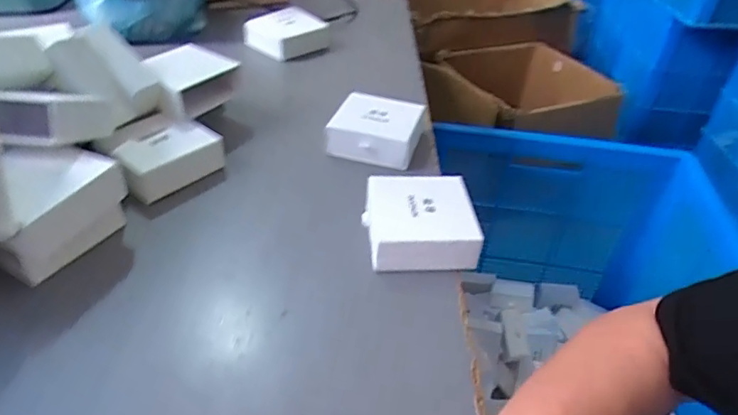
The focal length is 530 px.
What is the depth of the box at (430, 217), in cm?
48.7
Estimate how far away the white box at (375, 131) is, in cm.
61.8
